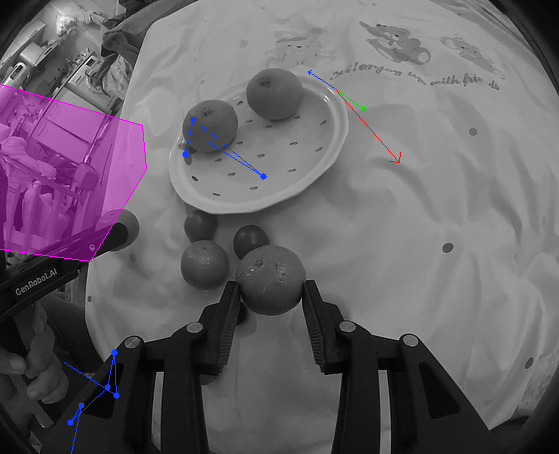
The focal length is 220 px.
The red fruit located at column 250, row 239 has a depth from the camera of 0.169 meters.
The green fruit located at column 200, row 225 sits 0.188 meters from the camera.
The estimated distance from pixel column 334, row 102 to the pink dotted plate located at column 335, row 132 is 0.042 meters.
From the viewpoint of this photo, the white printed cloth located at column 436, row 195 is 0.141 meters away.
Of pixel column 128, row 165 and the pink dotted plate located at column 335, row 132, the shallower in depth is the pink dotted plate located at column 335, row 132.
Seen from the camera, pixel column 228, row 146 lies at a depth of 0.232 meters.
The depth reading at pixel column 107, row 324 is 0.204 meters.
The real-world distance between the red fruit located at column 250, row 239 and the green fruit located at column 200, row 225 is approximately 0.053 meters.
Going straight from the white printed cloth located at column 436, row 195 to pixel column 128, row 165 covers 0.364 meters.
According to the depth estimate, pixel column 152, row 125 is 0.268 meters from the camera.
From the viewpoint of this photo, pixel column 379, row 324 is 0.122 meters away.
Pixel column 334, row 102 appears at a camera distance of 0.183 meters.
